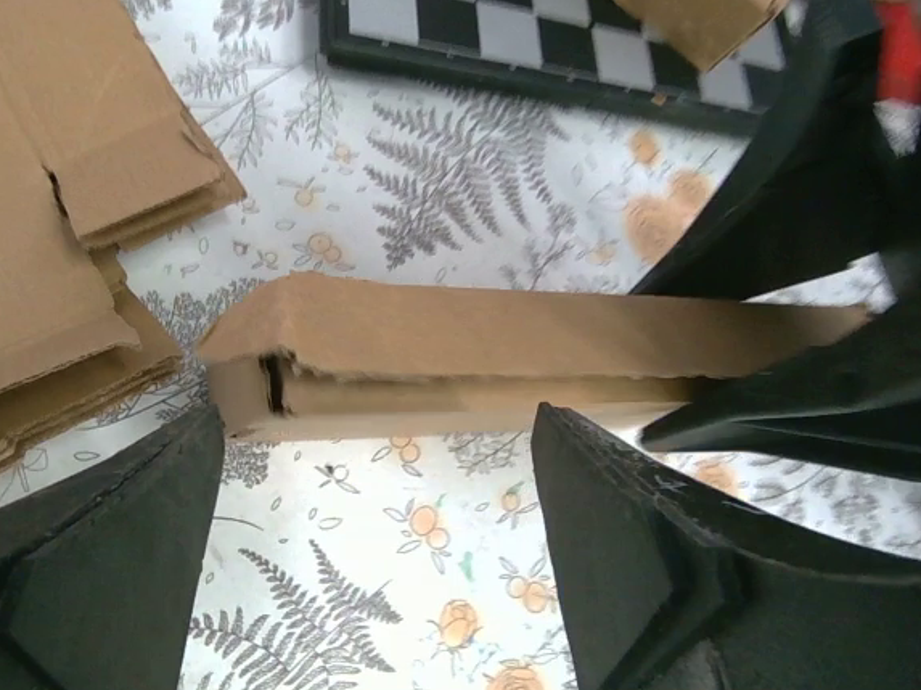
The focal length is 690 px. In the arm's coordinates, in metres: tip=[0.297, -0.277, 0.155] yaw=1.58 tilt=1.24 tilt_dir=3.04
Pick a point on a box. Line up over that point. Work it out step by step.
Box: pixel (343, 359)
Going straight down, the gripper lands at: (270, 499)
Error right in the image ~ -0.009 m (measured in the arm's xy plane; from this camera angle, the point appears right of the landing spot)
Error up in the image ~ 0.013 m
Image right, in the arm's axes = (cos(yaw), sin(yaw)) = (cos(1.58), sin(1.58)) = (-0.009, 1.000)
Image up, in the arm's axes = (-sin(yaw), cos(yaw)) = (-1.000, -0.009)
Move = error right * image right + error up * image up = -0.009 * (-0.009, 1.000) + 0.013 * (-1.000, -0.009) = (-0.013, -0.009) m
New position = tip + move = (0.297, -0.277) + (-0.013, -0.009) = (0.284, -0.286) m
Distance to move = sqrt((-0.013)**2 + (-0.009)**2) = 0.016 m
Lined up before the move (within 0.02 m)? 0.016 < 0.02, so yes
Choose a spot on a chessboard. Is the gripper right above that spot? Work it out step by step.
Chessboard: pixel (462, 13)
Going straight down, the gripper lands at: (270, 499)
Error right in the image ~ 0.081 m
Error up in the image ~ 0.250 m
Image right, in the arm's axes = (cos(yaw), sin(yaw)) = (cos(1.58), sin(1.58)) = (-0.009, 1.000)
Image up, in the arm's axes = (-sin(yaw), cos(yaw)) = (-1.000, -0.009)
Move = error right * image right + error up * image up = 0.081 * (-0.009, 1.000) + 0.250 * (-1.000, -0.009) = (-0.251, 0.079) m
New position = tip + move = (0.297, -0.277) + (-0.251, 0.079) = (0.046, -0.198) m
Distance to move = sqrt((-0.251)**2 + 0.079**2) = 0.263 m
Lined up (within 0.02 m)? 0.263 >= 0.02, so no
